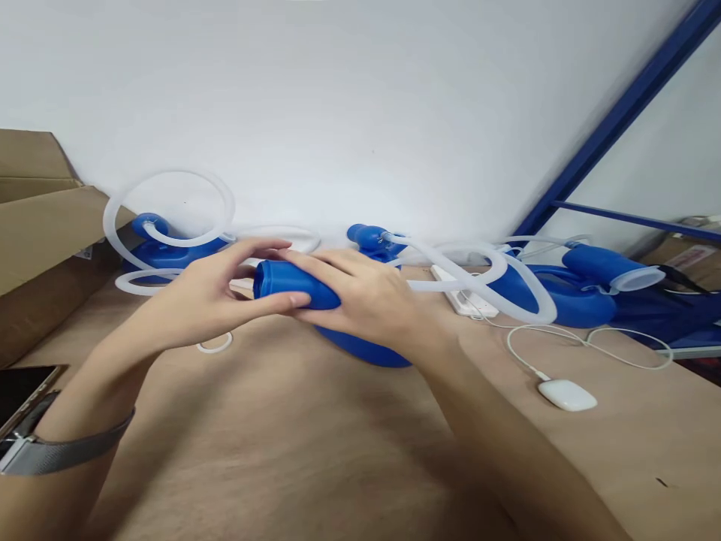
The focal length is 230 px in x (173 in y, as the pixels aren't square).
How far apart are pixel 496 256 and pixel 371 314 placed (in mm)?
272

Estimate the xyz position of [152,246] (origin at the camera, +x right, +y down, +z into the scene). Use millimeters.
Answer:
(-459, -70, 427)

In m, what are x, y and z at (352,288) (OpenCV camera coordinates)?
(-0.008, 0.018, 0.185)

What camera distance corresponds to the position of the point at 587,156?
652 mm

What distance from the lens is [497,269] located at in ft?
1.164

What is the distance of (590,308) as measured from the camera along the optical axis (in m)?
0.578

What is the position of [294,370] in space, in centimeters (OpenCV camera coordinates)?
(-10.0, 20.1, 33.9)

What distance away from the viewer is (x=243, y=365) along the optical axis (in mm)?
329

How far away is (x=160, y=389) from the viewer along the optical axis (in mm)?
266

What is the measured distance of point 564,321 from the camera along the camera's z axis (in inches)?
23.61

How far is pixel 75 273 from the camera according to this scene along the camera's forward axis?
1.115 ft

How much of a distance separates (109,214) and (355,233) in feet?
1.530

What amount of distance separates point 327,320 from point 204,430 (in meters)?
0.249

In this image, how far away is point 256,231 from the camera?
54.7cm

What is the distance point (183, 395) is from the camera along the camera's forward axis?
0.875 feet
